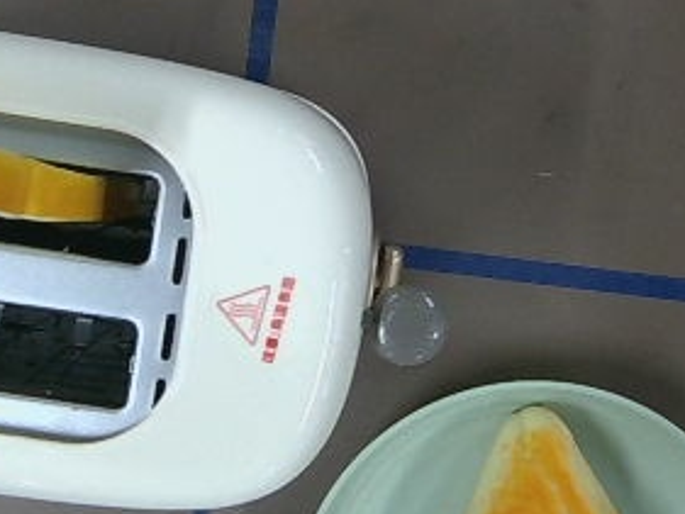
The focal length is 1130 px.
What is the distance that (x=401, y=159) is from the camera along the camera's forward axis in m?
0.48

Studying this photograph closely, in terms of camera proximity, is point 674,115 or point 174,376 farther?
point 674,115

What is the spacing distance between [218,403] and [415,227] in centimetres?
18.3

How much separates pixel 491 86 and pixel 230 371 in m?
0.21

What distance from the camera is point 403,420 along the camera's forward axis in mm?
473

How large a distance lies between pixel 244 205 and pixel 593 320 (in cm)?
22.7

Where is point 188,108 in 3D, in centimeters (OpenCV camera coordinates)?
(-4.3, -4.2, 31.7)

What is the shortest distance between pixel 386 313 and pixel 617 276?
0.18 metres

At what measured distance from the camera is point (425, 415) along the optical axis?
476mm

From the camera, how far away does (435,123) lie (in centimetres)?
47.9

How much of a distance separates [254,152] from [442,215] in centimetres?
18.2

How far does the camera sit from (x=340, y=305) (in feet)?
1.06

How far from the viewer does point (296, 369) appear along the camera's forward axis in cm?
32.4

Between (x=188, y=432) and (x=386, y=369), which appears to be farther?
(x=386, y=369)

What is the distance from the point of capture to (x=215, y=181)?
318 mm

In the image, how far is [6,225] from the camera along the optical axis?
0.33m

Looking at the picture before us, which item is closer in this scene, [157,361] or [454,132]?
[157,361]

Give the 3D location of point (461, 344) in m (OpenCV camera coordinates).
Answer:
(0.052, 0.038, 0.496)

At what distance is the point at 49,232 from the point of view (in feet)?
1.09

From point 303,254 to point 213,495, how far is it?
0.247 ft

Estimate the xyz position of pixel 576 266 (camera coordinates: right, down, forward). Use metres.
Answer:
(0.102, 0.004, 0.489)
